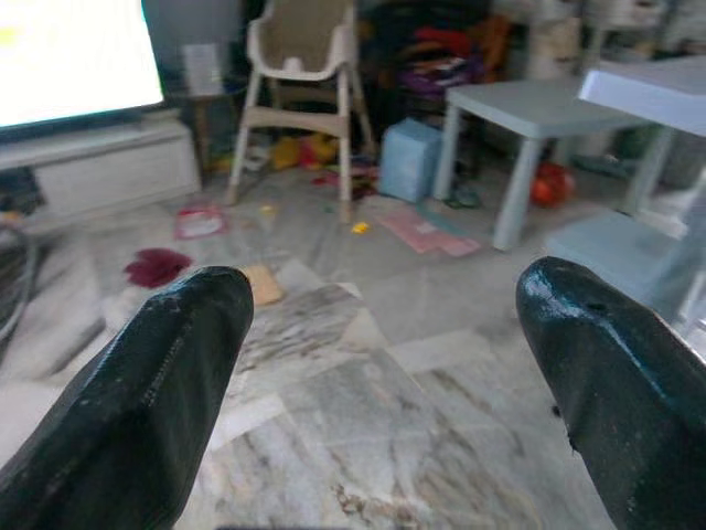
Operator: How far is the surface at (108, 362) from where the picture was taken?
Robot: 2.4 inches
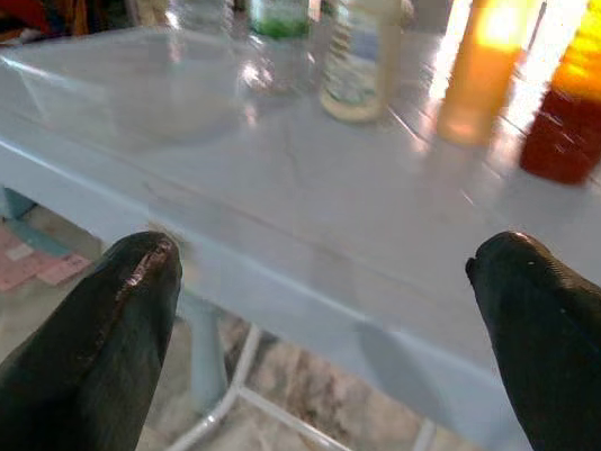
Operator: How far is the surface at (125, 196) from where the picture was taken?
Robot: 10.3 inches
